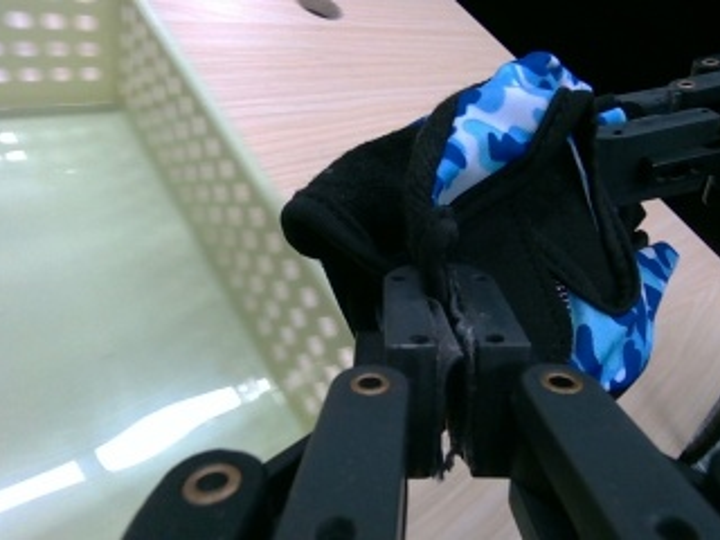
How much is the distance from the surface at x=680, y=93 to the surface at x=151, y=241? roughly 9.9 inches
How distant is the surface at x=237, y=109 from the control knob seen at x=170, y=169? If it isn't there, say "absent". absent
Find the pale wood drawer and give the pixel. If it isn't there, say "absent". absent
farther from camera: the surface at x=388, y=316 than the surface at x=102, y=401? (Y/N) N
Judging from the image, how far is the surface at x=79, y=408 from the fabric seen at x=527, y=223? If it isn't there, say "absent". roughly 7.9 inches
